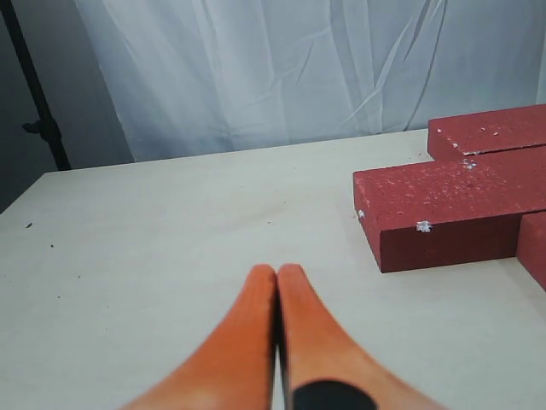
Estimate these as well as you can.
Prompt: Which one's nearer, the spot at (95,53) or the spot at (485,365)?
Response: the spot at (485,365)

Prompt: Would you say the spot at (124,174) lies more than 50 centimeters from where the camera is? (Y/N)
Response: Y

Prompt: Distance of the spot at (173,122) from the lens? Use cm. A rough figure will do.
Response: 71 centimeters

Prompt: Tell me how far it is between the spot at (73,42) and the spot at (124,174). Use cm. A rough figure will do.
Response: 22 centimeters

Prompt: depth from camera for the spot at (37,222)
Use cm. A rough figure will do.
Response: 57 centimeters

